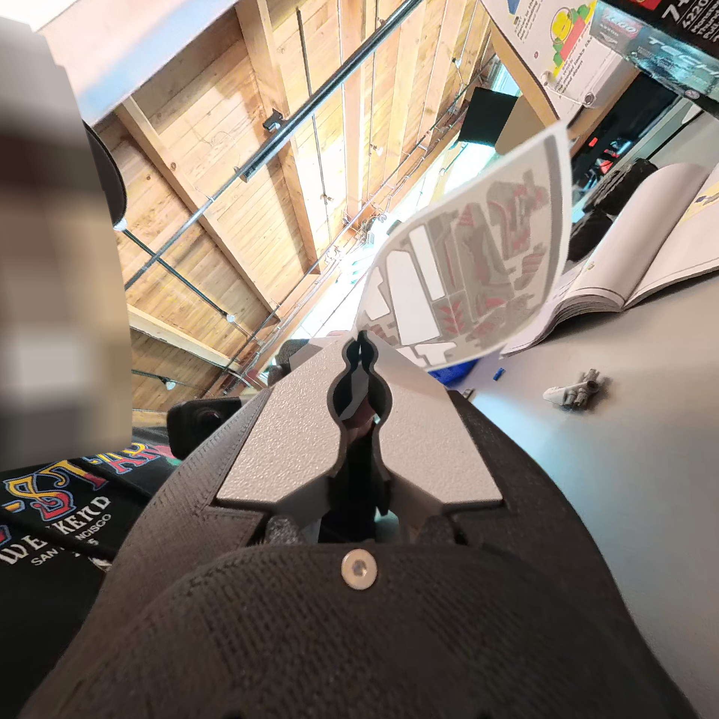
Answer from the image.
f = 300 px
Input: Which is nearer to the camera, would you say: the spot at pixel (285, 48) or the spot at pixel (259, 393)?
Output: spot at pixel (259, 393)
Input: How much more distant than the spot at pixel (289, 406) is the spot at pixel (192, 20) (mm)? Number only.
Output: 1212
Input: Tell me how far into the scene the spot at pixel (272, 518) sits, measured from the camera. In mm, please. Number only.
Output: 61
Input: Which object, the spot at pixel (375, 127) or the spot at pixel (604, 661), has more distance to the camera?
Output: spot at pixel (375, 127)
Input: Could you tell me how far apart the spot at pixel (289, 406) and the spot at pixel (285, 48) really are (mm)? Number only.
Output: 4137
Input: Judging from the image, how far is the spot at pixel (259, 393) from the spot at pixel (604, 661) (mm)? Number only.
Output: 88
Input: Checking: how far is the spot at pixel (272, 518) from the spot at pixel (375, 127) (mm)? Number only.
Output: 6258
